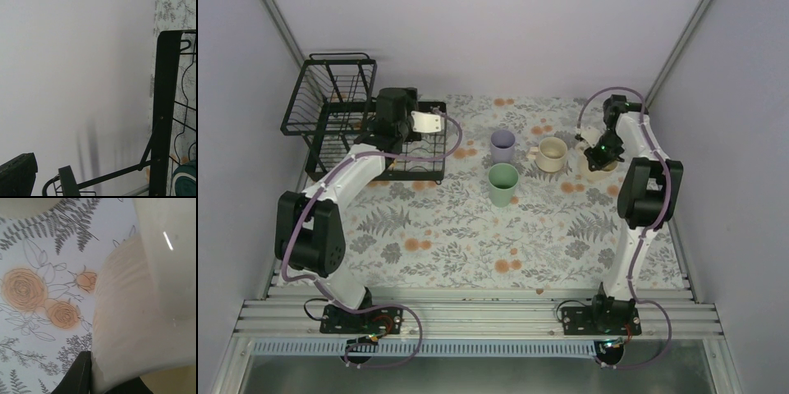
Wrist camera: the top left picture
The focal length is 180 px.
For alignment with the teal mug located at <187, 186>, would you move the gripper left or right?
right
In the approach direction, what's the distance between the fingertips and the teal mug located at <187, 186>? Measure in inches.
3.1 inches
